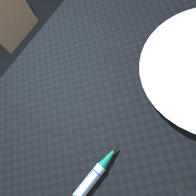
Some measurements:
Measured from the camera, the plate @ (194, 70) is 35 cm away.
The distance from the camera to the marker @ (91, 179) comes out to 31 cm.
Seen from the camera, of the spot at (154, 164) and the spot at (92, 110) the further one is the spot at (92, 110).
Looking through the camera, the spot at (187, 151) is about 31 cm away.
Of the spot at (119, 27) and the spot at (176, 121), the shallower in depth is the spot at (176, 121).
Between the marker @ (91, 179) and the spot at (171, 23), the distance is 29 cm.
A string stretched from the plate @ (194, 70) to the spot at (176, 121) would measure 10 cm.
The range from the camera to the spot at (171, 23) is 38 cm.
